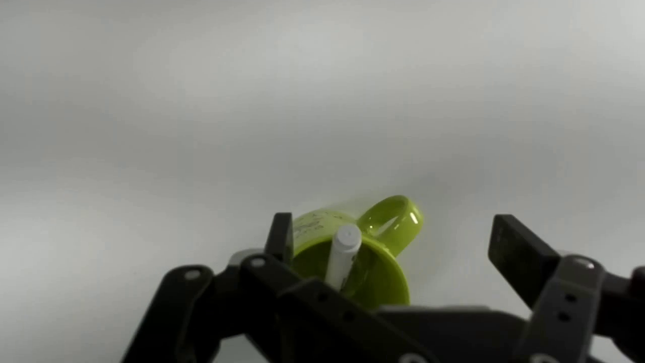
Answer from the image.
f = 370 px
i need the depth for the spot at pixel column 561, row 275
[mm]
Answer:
107 mm
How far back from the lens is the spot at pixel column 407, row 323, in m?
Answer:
0.09 m
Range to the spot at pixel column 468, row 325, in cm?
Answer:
9 cm
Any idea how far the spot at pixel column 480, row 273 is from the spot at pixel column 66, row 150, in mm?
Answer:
348 mm
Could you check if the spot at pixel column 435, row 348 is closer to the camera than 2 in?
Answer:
No
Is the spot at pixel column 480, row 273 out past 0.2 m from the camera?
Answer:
Yes
